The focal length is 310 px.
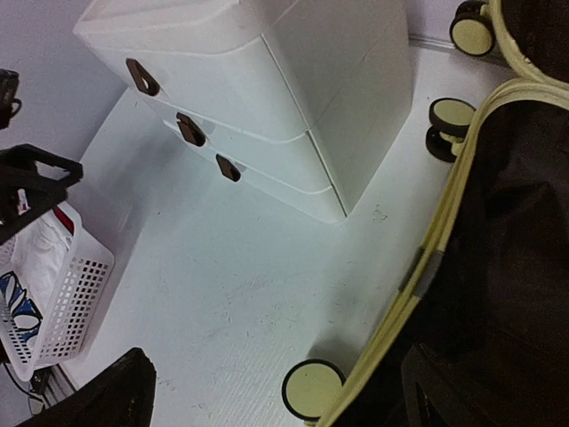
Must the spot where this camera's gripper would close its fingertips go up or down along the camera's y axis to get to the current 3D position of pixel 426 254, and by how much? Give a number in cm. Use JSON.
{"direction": "up", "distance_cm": 2.7}

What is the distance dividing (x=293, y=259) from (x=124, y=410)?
258mm

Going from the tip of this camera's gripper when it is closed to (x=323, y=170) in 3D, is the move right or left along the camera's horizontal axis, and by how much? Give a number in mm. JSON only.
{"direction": "right", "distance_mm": 34}

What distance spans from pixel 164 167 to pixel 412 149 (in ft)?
1.17

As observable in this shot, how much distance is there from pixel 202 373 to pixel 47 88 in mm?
613

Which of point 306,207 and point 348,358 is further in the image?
point 306,207

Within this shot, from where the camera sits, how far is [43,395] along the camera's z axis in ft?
1.22

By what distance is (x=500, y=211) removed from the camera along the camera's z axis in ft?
0.79

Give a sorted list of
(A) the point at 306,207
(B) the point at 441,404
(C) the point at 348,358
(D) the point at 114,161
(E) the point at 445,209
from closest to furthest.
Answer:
(B) the point at 441,404
(E) the point at 445,209
(C) the point at 348,358
(A) the point at 306,207
(D) the point at 114,161

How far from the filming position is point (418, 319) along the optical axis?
0.774 feet

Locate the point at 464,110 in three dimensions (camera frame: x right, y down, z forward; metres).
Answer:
(0.188, -0.105, 0.258)

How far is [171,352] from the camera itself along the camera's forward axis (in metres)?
0.33

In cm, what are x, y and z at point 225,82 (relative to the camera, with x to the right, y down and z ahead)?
(-2.8, -7.1, 15.3)

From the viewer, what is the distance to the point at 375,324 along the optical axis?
26.9 centimetres

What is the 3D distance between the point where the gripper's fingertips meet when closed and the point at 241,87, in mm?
133

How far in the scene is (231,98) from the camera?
16.8 cm

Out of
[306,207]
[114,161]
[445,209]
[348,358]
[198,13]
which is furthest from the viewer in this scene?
[114,161]

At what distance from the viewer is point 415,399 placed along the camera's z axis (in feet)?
0.28

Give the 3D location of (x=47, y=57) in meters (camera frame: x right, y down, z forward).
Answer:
(-0.472, -0.321, 0.445)

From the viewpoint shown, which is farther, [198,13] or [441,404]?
[198,13]

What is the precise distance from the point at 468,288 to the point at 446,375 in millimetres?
199

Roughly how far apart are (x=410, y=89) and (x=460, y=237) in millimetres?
175

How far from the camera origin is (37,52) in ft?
1.39

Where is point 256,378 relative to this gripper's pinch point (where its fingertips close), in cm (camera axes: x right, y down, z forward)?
(-2.3, 12.0, 19.4)

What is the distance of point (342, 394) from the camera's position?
157mm

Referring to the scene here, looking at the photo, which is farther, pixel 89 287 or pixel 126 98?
pixel 126 98

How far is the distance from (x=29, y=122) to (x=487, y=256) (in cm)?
77.0
